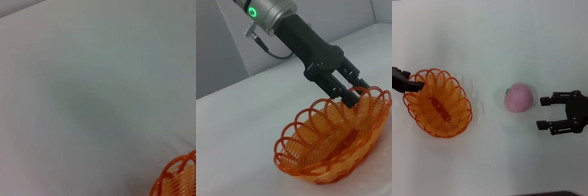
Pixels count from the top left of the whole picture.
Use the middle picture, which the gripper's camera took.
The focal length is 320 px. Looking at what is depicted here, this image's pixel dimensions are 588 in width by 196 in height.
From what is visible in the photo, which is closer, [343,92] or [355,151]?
[355,151]

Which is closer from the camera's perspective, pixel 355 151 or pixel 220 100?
pixel 355 151

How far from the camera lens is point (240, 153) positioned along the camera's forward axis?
0.48m

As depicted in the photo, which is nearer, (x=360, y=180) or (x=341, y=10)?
(x=360, y=180)

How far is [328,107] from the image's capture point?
43.9 centimetres

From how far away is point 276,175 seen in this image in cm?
39.9

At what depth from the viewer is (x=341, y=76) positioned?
2.067ft

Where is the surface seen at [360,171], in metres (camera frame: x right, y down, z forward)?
(0.073, 0.081, 0.345)

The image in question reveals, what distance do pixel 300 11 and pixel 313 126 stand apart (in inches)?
20.25

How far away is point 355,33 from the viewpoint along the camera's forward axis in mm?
907

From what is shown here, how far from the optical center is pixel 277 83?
2.406 ft

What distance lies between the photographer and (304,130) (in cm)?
41.8

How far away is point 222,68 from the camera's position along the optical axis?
118.9 cm

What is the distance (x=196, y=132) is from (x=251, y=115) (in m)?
0.11

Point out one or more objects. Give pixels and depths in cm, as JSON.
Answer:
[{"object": "basket", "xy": [325, 139], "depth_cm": 41.3}]

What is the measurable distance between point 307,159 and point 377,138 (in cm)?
9.1

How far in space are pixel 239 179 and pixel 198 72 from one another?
0.83m

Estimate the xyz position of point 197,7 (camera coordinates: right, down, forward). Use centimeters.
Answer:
(-31.8, -30.2, 110.5)
